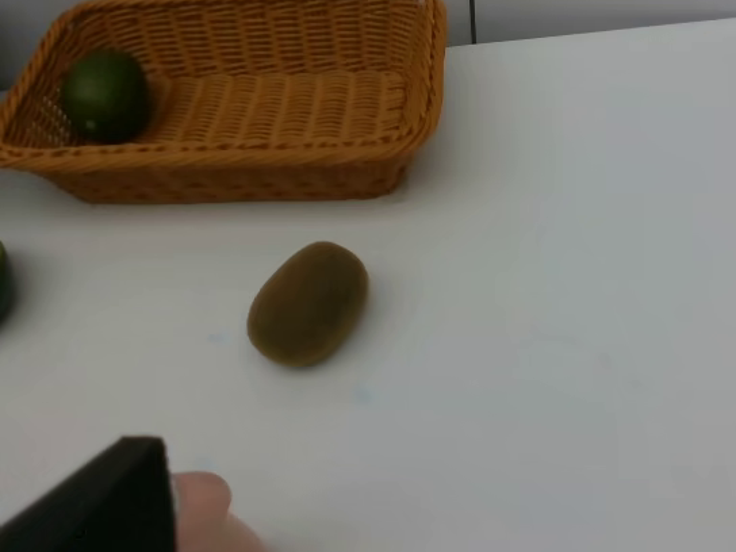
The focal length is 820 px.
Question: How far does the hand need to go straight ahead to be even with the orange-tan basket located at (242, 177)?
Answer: approx. 42.1 cm

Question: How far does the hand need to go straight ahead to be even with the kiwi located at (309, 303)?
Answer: approx. 31.4 cm

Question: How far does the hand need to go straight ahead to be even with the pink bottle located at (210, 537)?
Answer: approx. 17.3 cm

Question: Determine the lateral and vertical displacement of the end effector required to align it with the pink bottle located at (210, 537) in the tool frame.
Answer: left by 9.0 cm, down by 16.3 cm

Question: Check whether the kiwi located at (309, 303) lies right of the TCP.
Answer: no

